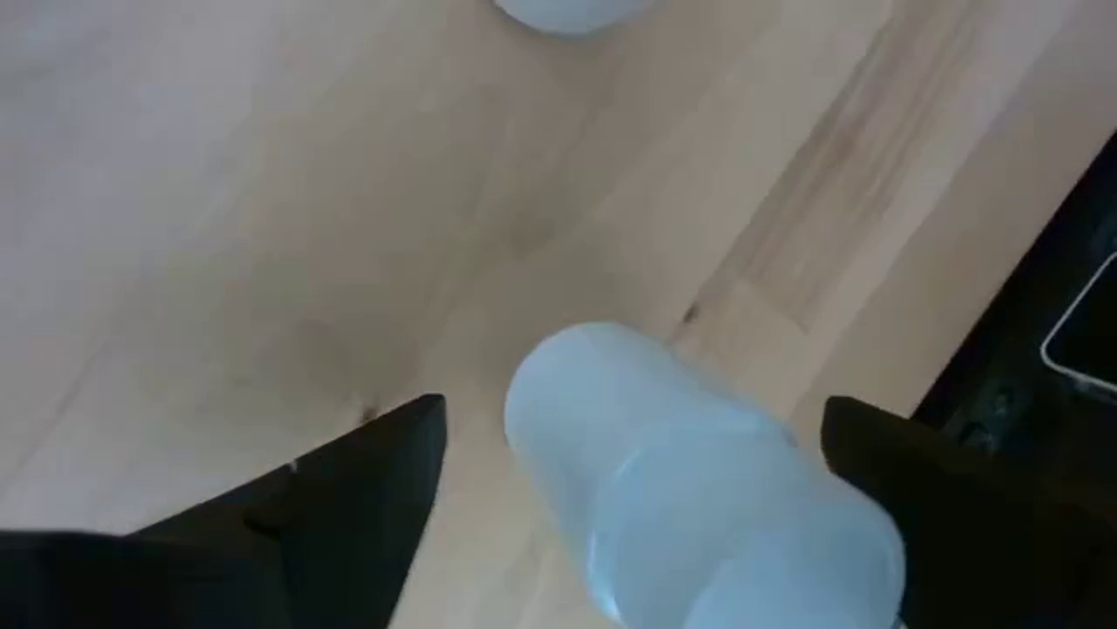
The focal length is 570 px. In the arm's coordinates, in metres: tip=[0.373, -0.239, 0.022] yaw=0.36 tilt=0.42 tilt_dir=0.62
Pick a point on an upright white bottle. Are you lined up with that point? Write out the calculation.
Upright white bottle: at (698, 481)
Where the gripper would land: (615, 417)
Error right in the picture ≈ -0.006 m, after correcting for the viewing angle (in raw pixels, the point is right of the landing spot)
Error up in the picture ≈ 0.007 m, after correcting for the viewing angle (in raw pixels, the point is below the landing spot)
Picture right, in the arm's axes = (cos(yaw), sin(yaw)) = (cos(0.36), sin(0.36)) = (0.936, 0.352)
Picture up, in the arm's axes = (-sin(yaw), cos(yaw)) = (-0.352, 0.936)
Move = error right × picture right + error up × picture up = -0.006 × (0.936, 0.352) + 0.007 × (-0.352, 0.936) = (-0.008, 0.004) m
Target = tip + move = (0.373, -0.239) + (-0.008, 0.004) = (0.365, -0.235) m
Distance to move = √((-0.008)² + 0.004²) = 0.009 m
Lined up (within 0.02 m)? 0.009 < 0.02, so yes
